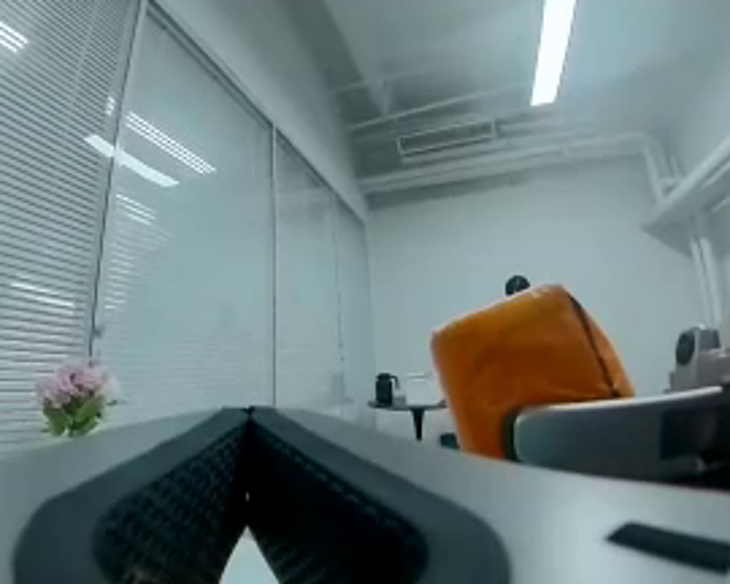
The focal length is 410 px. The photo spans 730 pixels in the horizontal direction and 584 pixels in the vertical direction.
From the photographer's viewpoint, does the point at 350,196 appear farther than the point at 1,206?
Yes

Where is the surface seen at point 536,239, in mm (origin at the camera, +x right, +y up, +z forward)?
(1665, 467, 3971)

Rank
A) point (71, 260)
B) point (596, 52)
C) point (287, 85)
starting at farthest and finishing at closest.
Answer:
point (596, 52) > point (287, 85) > point (71, 260)

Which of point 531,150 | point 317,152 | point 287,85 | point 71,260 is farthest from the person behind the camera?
point 531,150

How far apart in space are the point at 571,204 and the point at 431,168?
1.434 meters

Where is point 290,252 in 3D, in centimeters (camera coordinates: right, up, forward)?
(-39.1, 20.6, 215.4)

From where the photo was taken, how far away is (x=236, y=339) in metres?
1.548

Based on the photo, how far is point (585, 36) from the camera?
2871mm

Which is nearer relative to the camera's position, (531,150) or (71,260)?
(71,260)

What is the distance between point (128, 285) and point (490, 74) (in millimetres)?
3442

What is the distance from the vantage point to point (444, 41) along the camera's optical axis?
2842 millimetres

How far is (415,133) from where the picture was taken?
3551 mm

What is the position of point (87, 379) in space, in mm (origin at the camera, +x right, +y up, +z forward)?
(-499, -185, 645)

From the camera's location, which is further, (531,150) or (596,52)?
(531,150)

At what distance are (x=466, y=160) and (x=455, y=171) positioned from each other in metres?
0.144

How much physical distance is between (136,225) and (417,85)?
305.8 centimetres

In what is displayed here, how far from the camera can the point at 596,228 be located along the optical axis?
386.9 cm

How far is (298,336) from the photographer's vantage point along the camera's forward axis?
2164 millimetres

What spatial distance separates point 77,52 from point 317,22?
2.225 m

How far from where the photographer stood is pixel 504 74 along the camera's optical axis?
330.3 cm

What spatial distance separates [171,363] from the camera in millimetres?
1162

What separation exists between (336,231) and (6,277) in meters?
2.531

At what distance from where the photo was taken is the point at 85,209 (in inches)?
33.76
